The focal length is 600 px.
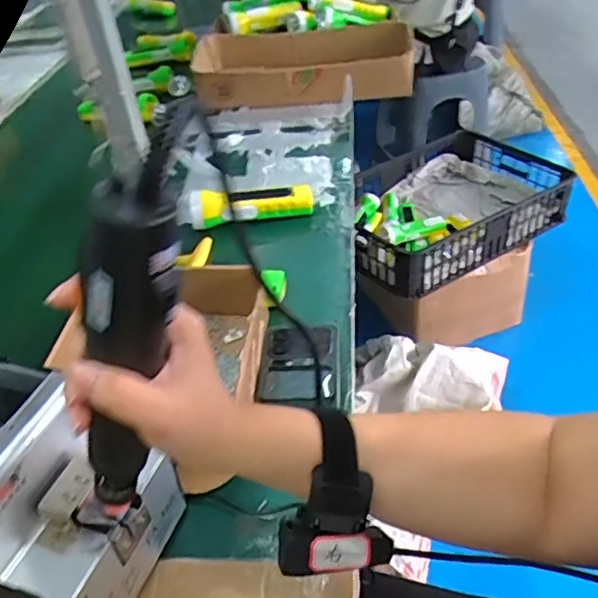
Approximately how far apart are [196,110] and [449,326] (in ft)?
2.81

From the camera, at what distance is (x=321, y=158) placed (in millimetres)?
930

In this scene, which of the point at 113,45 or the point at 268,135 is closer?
the point at 113,45

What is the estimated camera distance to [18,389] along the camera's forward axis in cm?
47.2

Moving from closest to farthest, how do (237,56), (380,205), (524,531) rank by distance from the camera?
(524,531)
(237,56)
(380,205)

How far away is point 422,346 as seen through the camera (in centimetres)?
134.2

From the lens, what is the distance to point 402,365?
50.93 inches

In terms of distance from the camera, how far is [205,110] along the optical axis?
113.1cm

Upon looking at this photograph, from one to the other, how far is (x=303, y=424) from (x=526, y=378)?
1.34 m

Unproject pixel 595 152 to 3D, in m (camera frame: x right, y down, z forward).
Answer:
(1.123, -0.554, 2.262)

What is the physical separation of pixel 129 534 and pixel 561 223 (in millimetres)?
1415

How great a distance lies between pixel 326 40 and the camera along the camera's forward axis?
1239 millimetres

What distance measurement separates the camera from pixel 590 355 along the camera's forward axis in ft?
5.24

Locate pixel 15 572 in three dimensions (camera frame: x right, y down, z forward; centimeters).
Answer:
(-18.3, 17.7, 38.6)

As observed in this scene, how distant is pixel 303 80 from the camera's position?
1.09 meters

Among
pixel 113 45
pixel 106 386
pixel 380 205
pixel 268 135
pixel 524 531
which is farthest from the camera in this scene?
pixel 380 205

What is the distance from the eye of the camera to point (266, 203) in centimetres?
80.4

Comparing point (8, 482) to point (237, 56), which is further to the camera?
point (237, 56)

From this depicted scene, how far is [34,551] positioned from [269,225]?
525 mm

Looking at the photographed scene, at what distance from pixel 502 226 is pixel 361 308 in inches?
15.17

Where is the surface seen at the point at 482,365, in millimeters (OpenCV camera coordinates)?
(404, 147, 1318)

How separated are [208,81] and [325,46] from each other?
290 mm

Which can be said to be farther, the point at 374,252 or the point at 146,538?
the point at 374,252
